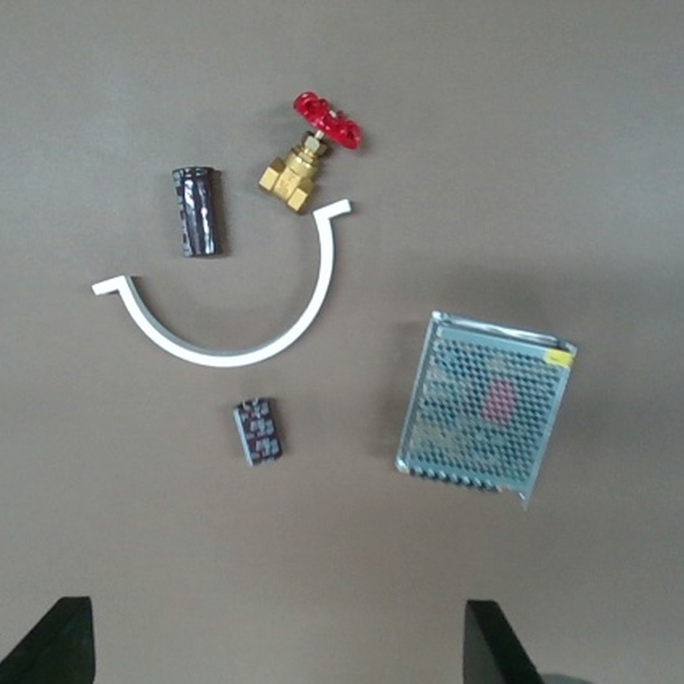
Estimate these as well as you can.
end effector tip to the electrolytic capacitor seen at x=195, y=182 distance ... 35.8 centimeters
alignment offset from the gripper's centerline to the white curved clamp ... left by 9.8 centimeters / up by 7.4 centimeters
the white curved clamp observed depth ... 47.3 centimeters
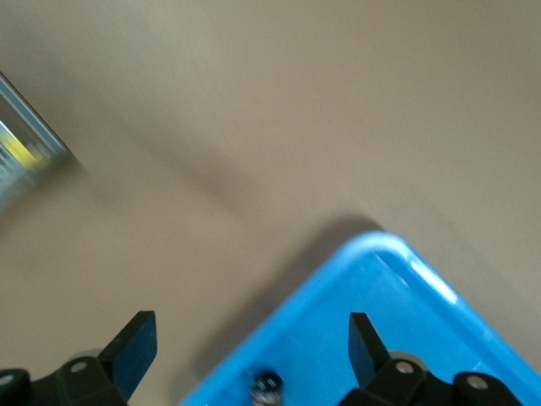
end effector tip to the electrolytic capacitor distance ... 15.4 centimeters
